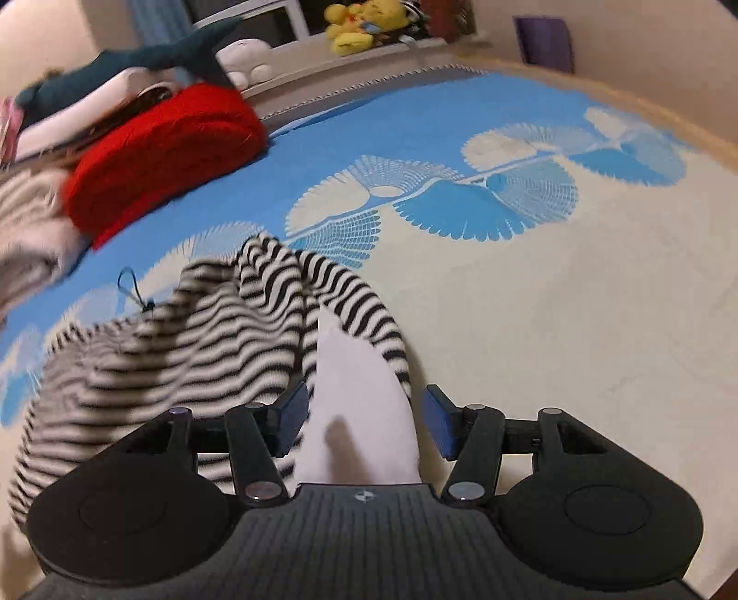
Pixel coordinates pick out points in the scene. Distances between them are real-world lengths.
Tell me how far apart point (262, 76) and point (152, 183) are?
0.663 m

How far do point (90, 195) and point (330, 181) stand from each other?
646 millimetres

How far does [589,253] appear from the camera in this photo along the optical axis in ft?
0.951

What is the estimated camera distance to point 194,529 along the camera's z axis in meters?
0.043

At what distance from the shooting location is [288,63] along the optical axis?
1119mm

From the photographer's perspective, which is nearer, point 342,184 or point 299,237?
point 299,237

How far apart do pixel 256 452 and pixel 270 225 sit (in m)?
0.466

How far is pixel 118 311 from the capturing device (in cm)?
45.8

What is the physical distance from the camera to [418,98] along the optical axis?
0.817 m

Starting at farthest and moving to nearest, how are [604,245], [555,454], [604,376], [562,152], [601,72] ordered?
1. [601,72]
2. [562,152]
3. [604,245]
4. [604,376]
5. [555,454]

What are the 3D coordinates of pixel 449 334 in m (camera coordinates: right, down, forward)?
(0.068, 0.020, 0.273)

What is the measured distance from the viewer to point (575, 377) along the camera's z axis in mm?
214

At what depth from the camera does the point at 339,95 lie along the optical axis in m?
1.054

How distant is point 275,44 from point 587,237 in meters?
2.109

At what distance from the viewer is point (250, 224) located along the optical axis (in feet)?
1.693

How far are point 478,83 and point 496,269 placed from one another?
85.7 cm

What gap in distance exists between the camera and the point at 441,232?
0.369 metres

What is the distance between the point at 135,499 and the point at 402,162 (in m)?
0.564

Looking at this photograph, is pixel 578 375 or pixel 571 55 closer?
pixel 578 375

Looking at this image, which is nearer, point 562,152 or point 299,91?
point 562,152

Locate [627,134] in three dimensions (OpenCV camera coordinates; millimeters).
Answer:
(492, -330, 445)

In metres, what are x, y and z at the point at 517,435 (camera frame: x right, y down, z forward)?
(0.041, 0.034, 0.082)

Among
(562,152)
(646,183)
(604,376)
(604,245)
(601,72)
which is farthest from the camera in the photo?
(601,72)
